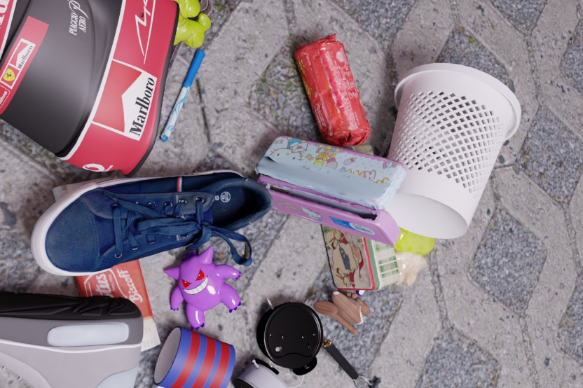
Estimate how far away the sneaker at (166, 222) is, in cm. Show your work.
Edge pixels: (34, 226), (270, 209)
Actual span across the line of sight ≈ 28.0 cm
Span in the image = √((270 - 34)² + (226 - 209)²) = 237 px
Focal length ≈ 640 px
Distance from the camera = focal length · actual span / span in the image = 640 · 28.0 / 237 = 75.6 cm
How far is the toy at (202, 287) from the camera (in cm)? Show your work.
Edge pixels: (170, 309), (240, 272)
Actual span across the line of sight ≈ 10.3 cm
Span in the image = √((240 - 170)² + (309 - 272)²) = 79 px
Distance from the camera = focal length · actual span / span in the image = 640 · 10.3 / 79 = 83.4 cm
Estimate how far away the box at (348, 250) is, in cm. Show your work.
Edge pixels: (350, 147), (382, 288)
Actual span across the line of sight ≈ 20.9 cm
Span in the image = √((382 - 350)² + (288 - 147)²) = 145 px
Distance from the camera = focal length · actual span / span in the image = 640 · 20.9 / 145 = 92.2 cm
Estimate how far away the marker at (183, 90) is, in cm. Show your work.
Edge pixels: (202, 49), (163, 141)
Actual span across the line of sight ≈ 13.7 cm
Span in the image = √((202 - 163)² + (141 - 49)²) = 100 px
Distance from the camera = focal length · actual span / span in the image = 640 · 13.7 / 100 = 87.7 cm
